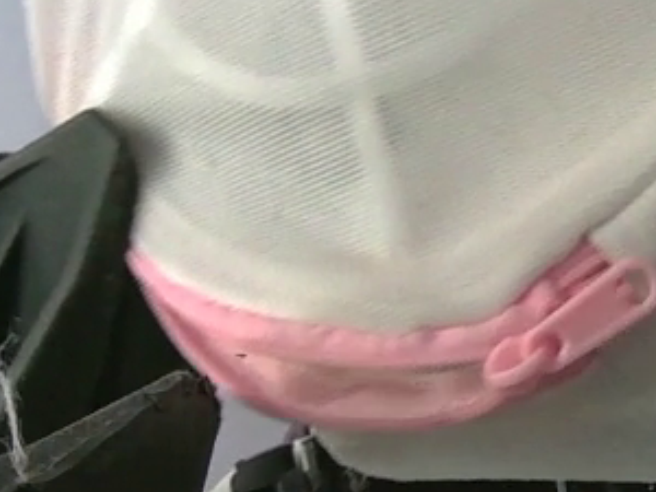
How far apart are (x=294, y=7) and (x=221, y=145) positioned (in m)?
0.026

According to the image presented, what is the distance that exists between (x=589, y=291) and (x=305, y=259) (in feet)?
0.150

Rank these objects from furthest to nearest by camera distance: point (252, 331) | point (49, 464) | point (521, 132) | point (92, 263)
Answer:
point (92, 263), point (252, 331), point (521, 132), point (49, 464)

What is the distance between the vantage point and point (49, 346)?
185 millimetres

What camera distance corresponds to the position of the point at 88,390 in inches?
7.63

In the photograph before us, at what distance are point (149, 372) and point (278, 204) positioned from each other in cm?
6.7

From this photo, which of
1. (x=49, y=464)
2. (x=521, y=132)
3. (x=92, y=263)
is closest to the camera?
(x=49, y=464)

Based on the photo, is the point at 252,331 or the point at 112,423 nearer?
the point at 112,423

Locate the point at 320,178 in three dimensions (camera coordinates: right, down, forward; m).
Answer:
(0.000, -0.010, 0.145)

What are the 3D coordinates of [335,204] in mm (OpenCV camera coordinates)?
(2, -6, 145)

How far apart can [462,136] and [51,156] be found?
0.083 metres

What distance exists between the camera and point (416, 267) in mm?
139

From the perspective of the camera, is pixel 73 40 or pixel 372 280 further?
pixel 73 40

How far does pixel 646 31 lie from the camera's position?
12.1 cm

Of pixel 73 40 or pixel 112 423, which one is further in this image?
pixel 73 40

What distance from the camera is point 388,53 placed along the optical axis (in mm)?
135

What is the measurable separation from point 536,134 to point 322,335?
1.78 inches

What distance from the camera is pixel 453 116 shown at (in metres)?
0.133

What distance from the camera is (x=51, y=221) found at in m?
0.186

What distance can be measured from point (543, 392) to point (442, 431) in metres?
0.020

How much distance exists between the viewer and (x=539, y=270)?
0.426ft

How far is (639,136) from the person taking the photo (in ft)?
0.402

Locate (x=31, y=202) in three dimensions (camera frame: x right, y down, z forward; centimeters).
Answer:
(-5.4, -0.8, 19.1)
